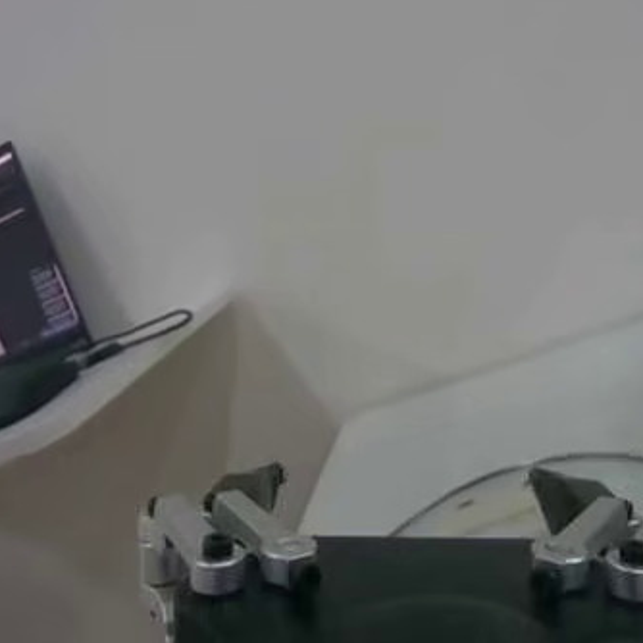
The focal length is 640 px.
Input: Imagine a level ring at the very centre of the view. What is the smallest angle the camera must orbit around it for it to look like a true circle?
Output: 77 degrees
